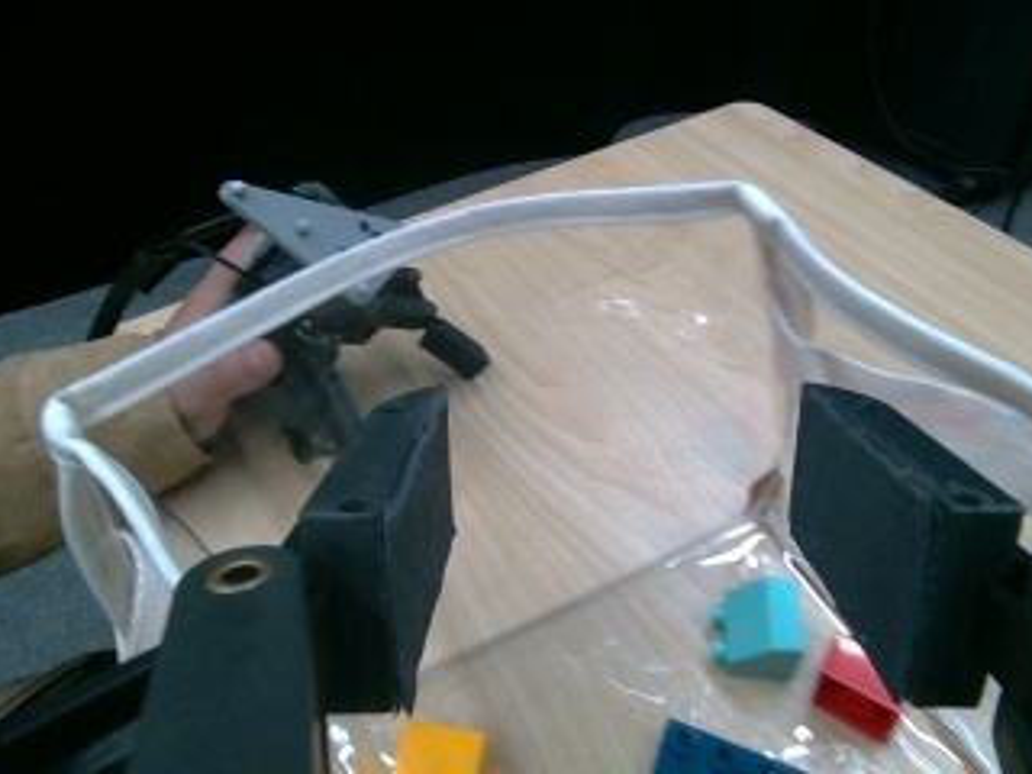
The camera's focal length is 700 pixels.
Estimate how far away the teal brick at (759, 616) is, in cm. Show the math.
Physical span ≈ 4.1 cm
Opposite edges: (759, 578), (759, 678)
Span in pixels = 678 − 578 = 100 px
Distance = focal length × physical span ÷ span in pixels = 700 × 4.1 ÷ 100 = 28.7 cm
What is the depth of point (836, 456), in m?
0.091
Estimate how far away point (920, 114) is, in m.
1.500
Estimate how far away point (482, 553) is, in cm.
34.5
